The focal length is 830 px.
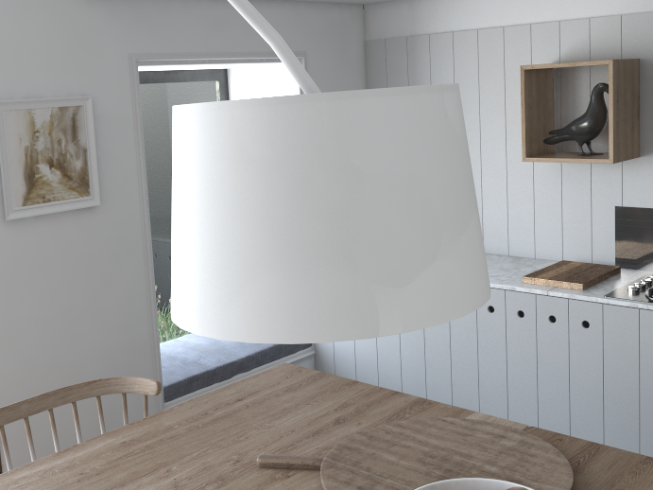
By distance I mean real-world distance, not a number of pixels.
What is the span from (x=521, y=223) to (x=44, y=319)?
2.39 m

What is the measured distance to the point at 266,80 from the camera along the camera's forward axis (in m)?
4.64

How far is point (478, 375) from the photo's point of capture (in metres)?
4.03

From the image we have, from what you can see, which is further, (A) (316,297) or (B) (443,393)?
(B) (443,393)

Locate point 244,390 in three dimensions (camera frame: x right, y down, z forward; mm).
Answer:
(-260, 460, 2683)

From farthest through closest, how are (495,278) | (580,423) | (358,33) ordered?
(358,33) > (495,278) > (580,423)

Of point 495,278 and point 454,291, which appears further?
point 495,278

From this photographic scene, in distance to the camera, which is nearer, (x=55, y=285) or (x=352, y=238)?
(x=352, y=238)

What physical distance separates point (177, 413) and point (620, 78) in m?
2.42

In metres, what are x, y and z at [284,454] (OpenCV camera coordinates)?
(-0.11, 0.54, 2.21)

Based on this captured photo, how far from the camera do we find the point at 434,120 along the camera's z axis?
102cm

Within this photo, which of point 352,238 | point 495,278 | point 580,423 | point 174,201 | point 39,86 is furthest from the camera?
point 495,278

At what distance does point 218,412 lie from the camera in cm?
251

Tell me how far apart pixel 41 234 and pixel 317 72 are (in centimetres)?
184

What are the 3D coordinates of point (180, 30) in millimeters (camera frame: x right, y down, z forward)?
(-684, -1002, 3844)

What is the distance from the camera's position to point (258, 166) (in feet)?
3.21

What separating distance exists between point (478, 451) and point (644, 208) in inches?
87.1

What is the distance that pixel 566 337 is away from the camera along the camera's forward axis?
368cm

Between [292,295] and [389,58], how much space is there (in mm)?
3941

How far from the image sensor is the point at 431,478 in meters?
2.00

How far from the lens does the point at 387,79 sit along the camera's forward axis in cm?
477

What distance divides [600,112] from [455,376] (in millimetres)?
1418

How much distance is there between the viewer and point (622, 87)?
369 cm
